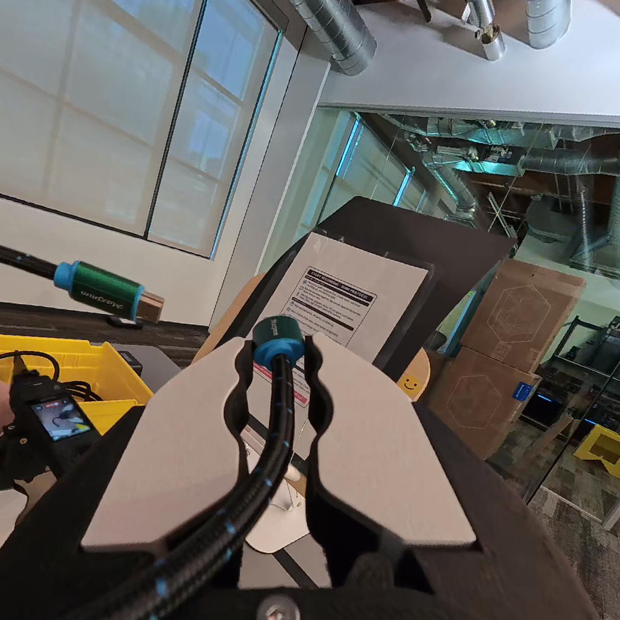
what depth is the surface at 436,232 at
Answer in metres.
0.59 m.
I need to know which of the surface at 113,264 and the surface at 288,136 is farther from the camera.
The surface at 288,136.
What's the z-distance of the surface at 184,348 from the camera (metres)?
3.21 m.
